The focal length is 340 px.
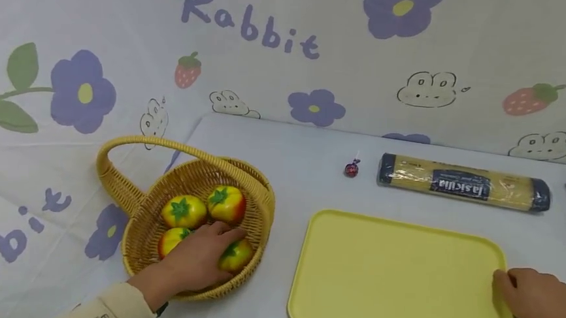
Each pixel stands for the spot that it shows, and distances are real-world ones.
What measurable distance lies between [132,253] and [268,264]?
218 mm

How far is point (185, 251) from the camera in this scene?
1.438 ft

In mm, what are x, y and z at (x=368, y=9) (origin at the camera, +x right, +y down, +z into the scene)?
(124, -241, 502)

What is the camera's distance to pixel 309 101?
0.70 meters

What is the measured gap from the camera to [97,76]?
43.4 centimetres

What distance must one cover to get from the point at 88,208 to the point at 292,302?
1.117ft

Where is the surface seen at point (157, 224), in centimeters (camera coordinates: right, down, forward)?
(-22.9, 13.2, 61.2)

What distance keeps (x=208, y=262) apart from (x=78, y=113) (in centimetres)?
26.6

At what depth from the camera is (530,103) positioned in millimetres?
580

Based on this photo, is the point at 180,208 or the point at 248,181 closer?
the point at 248,181

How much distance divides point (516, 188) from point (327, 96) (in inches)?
15.05

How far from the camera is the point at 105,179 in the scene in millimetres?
477

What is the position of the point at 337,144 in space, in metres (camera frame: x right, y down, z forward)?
(0.113, -0.034, 0.719)

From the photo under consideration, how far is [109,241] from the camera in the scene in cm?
56.6

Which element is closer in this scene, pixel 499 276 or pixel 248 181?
pixel 248 181

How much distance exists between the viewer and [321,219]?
23.50 inches

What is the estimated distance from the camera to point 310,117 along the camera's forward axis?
729mm

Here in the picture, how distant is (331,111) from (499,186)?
33.5cm

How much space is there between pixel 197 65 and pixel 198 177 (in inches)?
9.97

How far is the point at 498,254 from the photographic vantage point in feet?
1.80
